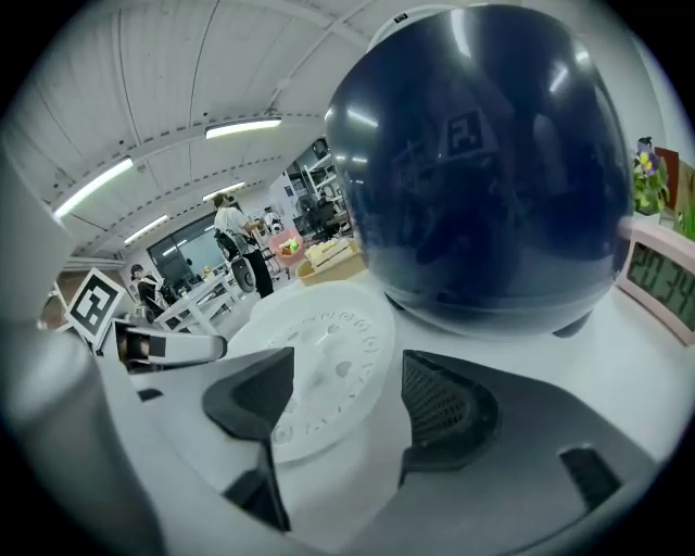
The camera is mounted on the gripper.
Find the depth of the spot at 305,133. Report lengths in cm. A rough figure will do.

313 cm

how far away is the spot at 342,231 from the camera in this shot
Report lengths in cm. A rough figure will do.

356 cm

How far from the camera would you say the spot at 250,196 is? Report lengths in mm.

4535 mm

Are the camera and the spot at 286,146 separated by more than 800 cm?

Nope

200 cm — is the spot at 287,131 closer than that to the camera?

Nope

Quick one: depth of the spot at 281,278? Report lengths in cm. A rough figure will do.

314 cm

